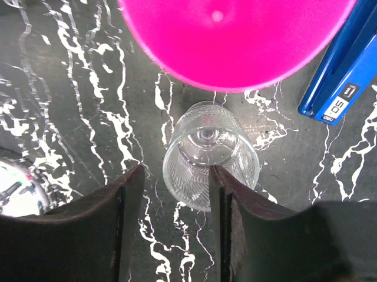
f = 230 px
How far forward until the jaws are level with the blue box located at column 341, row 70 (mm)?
96
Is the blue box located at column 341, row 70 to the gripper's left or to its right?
right
